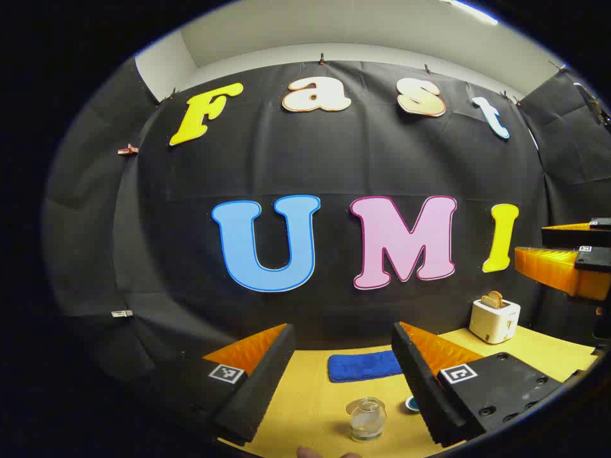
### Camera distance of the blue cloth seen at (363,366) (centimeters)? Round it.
about 48 cm

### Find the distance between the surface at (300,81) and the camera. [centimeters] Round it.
about 60 cm

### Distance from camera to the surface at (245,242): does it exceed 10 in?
yes

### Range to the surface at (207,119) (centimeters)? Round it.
about 63 cm

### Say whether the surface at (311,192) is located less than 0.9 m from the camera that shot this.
yes

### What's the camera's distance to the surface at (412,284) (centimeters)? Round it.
about 54 cm

